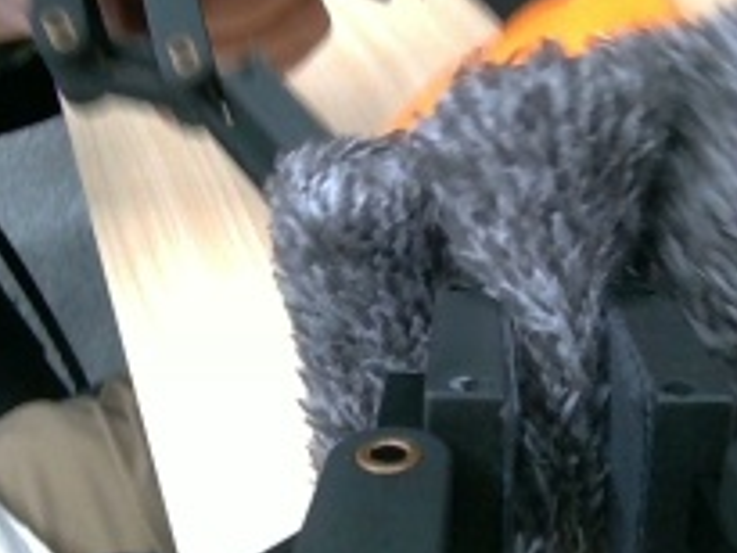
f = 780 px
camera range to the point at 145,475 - 35.0 cm
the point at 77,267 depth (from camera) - 138.9 cm
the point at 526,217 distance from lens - 8.3 cm
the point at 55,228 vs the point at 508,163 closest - the point at 508,163
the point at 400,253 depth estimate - 8.8 cm
